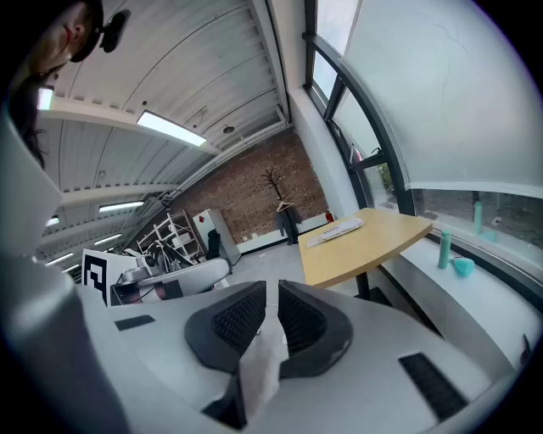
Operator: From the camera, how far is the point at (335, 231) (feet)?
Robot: Approx. 2.3 feet
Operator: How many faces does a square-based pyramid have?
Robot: Five
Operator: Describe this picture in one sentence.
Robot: A tilted wide-angle view from a gripper shows an office-like room with a wooden-topped table, a brick wall, ceiling lights and large windows with a ledge holding teal items.
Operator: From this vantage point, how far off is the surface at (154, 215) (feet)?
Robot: Approx. 12.6 feet
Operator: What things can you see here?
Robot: Table, windows, blinds, teal bottle, brick wall, coat stand, ceiling lights, black and white marker, gripper
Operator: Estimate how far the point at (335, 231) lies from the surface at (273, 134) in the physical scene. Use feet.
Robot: Approx. 9.8 feet
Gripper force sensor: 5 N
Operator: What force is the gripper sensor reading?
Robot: 5 N
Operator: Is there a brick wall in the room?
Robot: Yes, at the back.
